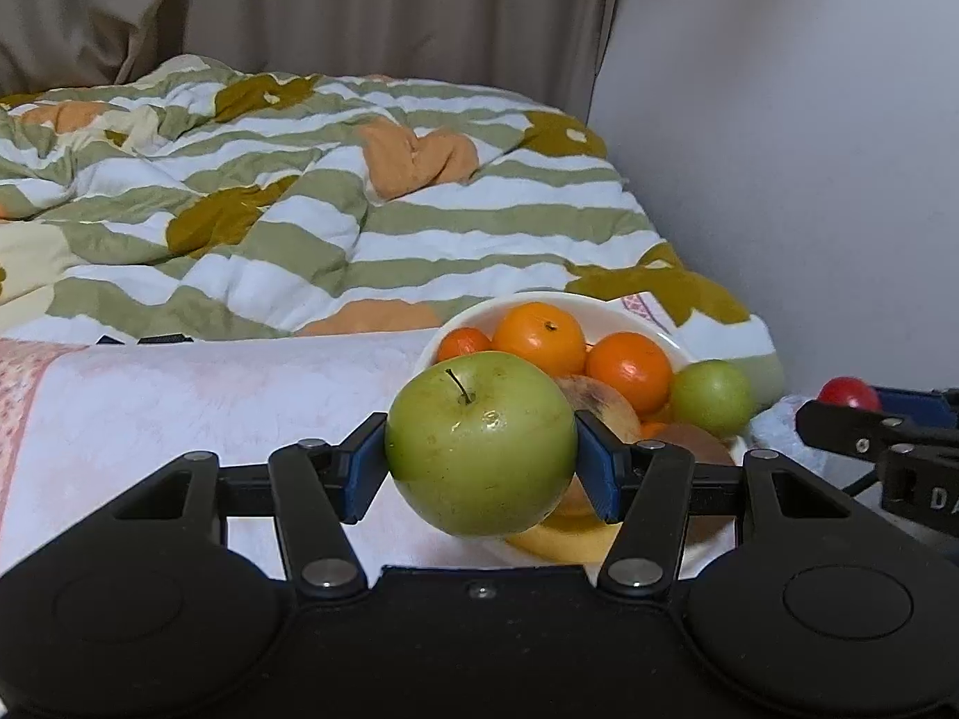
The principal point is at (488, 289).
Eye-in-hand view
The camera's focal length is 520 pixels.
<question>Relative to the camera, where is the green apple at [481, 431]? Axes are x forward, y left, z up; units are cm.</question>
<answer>(12.2, 0.1, -3.0)</answer>
